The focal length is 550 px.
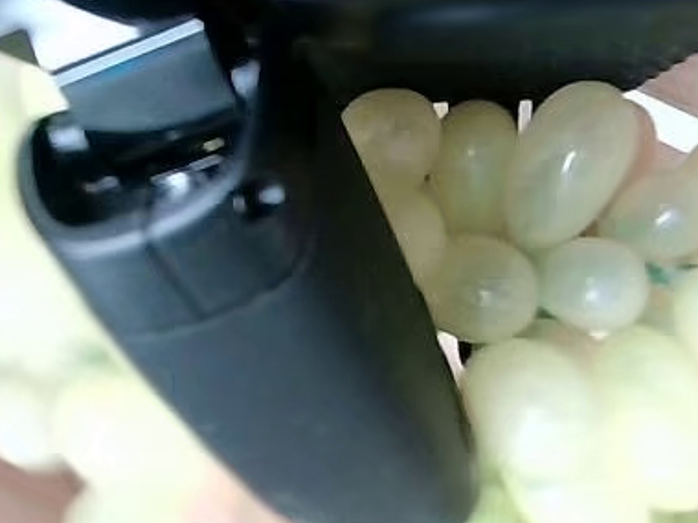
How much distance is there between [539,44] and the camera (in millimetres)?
61

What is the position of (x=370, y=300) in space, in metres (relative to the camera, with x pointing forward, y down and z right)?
(0.064, 0.004, 0.003)

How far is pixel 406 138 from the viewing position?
83 mm

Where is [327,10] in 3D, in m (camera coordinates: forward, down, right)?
(0.053, -0.024, -0.002)

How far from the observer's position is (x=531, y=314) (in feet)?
0.277

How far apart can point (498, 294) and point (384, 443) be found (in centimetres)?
2.9

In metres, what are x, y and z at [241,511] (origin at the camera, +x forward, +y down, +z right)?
(0.087, 0.038, -0.016)

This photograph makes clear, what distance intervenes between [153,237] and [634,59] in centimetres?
6.1

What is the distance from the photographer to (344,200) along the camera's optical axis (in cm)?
6.1

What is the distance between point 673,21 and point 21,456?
0.373 feet

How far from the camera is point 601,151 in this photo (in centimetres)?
7.8

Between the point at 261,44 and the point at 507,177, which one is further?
the point at 507,177

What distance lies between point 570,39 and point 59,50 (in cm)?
5.1

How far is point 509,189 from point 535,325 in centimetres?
2.2

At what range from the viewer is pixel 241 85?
0.052m

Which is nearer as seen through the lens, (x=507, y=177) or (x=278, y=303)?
(x=278, y=303)

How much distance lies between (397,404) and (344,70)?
0.043 m

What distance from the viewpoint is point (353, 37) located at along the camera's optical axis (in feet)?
0.188

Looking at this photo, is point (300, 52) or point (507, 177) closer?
point (300, 52)

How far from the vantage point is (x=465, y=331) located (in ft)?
0.276

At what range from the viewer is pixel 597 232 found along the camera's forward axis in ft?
0.285
